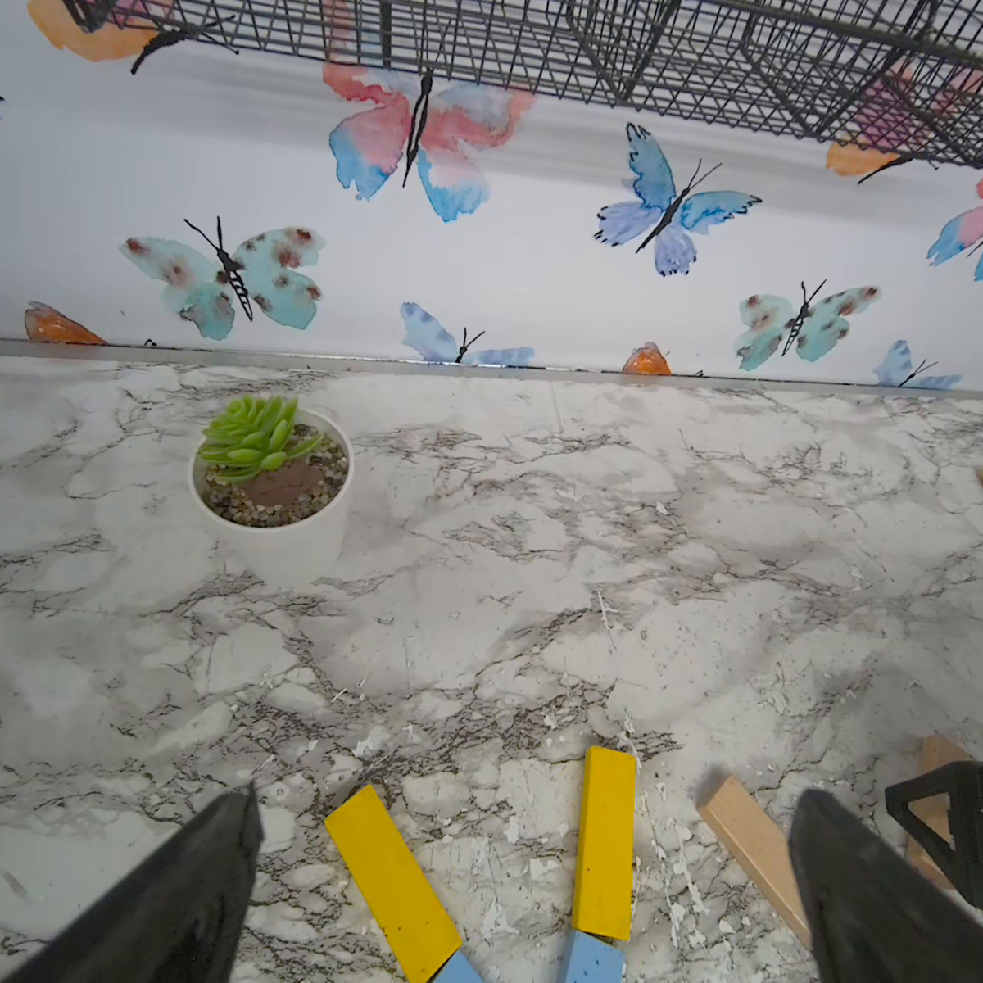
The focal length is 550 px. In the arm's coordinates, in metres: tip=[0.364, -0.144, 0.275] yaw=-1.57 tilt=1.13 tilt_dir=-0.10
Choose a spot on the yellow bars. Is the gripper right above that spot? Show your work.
Yellow bars: pixel (390, 878)
Spot straight below the gripper: (416, 904)
Error right in the picture ≈ -0.015 m
Error up in the picture ≈ 0.011 m
Picture right, in the arm's axes = (cos(yaw), sin(yaw)) = (cos(-1.57), sin(-1.57)) = (0.001, -1.000)
Picture up, in the arm's axes = (-sin(yaw), cos(yaw)) = (1.000, 0.001)
Move = error right · picture right + error up · picture up = -0.015 · (0.001, -1.000) + 0.011 · (1.000, 0.001) = (0.011, 0.015) m
Target = tip + move = (0.364, -0.144) + (0.011, 0.015) = (0.375, -0.129) m
Length of the move = √(0.011² + 0.015²) = 0.019 m
Lined up (within 0.02 m)? 0.019 < 0.02, so yes
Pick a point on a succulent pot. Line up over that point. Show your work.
Succulent pot: pixel (274, 486)
Spot straight below the gripper: (416, 904)
Error right in the picture ≈ -0.107 m
Error up in the picture ≈ 0.187 m
Picture right, in the arm's axes = (cos(yaw), sin(yaw)) = (cos(-1.57), sin(-1.57)) = (0.001, -1.000)
Picture up, in the arm's axes = (-sin(yaw), cos(yaw)) = (1.000, 0.001)
Move = error right · picture right + error up · picture up = -0.107 · (0.001, -1.000) + 0.187 · (1.000, 0.001) = (0.187, 0.107) m
Target = tip + move = (0.364, -0.144) + (0.187, 0.107) = (0.551, -0.037) m
Length of the move = √(0.187² + 0.107²) = 0.215 m
Already lined up (within 0.02 m)? 0.215 ≥ 0.02, so no
